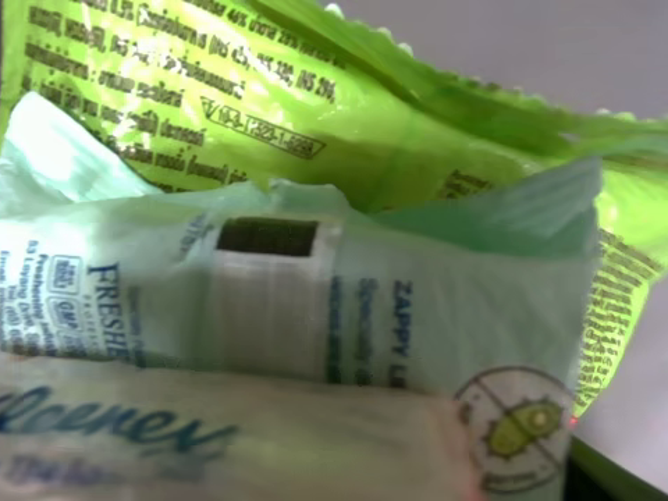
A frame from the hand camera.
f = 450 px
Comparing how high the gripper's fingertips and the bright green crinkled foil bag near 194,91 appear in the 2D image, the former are lower.
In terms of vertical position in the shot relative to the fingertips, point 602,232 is further up.
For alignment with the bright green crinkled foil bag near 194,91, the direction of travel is left.
